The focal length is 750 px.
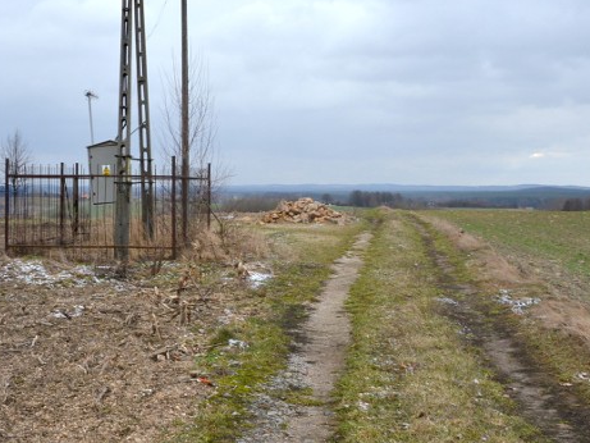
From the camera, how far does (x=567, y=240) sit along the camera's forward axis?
31.9 metres

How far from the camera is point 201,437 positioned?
6225 mm

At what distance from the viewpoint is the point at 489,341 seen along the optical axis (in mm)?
10475

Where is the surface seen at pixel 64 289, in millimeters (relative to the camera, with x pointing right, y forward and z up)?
(-3752, 12371, -1113)

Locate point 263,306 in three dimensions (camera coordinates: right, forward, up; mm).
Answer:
(-524, 12436, -1396)

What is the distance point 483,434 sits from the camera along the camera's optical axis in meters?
6.38

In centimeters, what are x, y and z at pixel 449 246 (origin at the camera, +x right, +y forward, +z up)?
(546, 2650, -88)

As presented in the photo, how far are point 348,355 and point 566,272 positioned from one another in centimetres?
1104

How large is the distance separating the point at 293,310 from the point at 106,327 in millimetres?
3644

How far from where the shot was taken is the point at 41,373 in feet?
24.8

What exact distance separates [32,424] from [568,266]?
1682 centimetres

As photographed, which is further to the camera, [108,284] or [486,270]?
[486,270]

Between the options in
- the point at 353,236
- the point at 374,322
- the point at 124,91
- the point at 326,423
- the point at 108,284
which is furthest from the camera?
the point at 353,236

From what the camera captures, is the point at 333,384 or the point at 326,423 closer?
the point at 326,423

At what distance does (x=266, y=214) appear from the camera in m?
45.1

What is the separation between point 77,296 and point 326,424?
20.9ft

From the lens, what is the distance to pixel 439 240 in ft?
99.6

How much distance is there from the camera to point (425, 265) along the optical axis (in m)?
20.0

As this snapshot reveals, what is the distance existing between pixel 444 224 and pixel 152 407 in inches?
1414

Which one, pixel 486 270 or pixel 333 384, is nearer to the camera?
pixel 333 384

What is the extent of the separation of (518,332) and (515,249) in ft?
51.1

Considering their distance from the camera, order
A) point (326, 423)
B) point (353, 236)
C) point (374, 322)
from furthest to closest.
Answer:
point (353, 236), point (374, 322), point (326, 423)

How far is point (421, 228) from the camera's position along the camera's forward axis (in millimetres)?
40539
